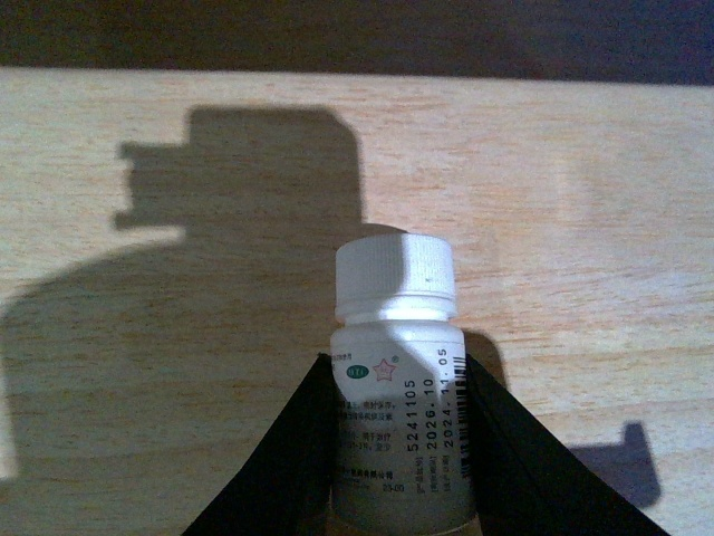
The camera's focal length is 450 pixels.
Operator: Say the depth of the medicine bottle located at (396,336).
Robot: The depth of the medicine bottle located at (396,336) is 8.5 cm.
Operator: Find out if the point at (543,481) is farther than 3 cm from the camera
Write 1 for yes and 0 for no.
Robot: 1
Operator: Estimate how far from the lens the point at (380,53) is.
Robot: The image puts the point at (380,53) at a depth of 13.8 cm.
